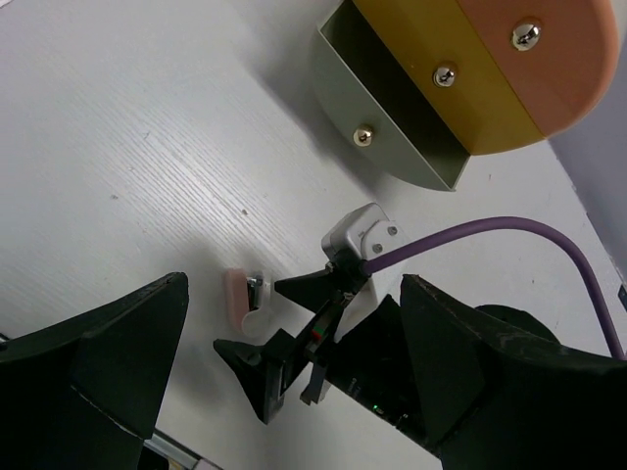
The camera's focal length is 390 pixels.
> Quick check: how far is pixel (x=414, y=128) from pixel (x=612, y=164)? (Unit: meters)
0.522 m.
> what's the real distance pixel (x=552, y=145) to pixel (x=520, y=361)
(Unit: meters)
0.779 m.
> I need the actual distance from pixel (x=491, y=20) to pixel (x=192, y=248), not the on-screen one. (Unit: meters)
0.315 m.
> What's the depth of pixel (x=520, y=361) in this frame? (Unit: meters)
0.065 m.
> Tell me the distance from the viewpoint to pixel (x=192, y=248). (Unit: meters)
0.366 m.
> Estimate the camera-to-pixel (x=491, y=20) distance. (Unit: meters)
0.292 m.
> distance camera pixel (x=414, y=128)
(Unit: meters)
0.396 m.
